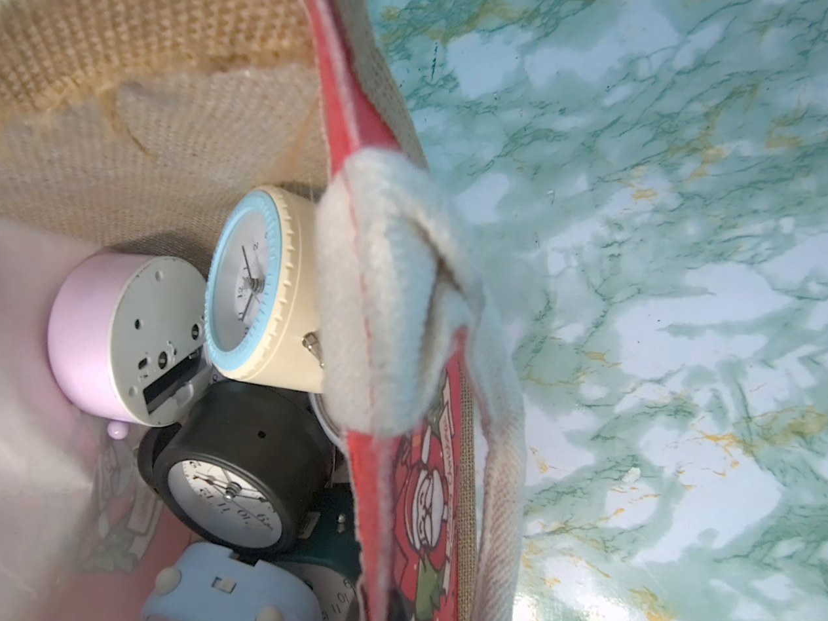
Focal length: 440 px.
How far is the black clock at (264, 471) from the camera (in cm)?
22.6
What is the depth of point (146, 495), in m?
0.261
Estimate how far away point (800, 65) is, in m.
0.247
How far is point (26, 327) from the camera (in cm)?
17.3
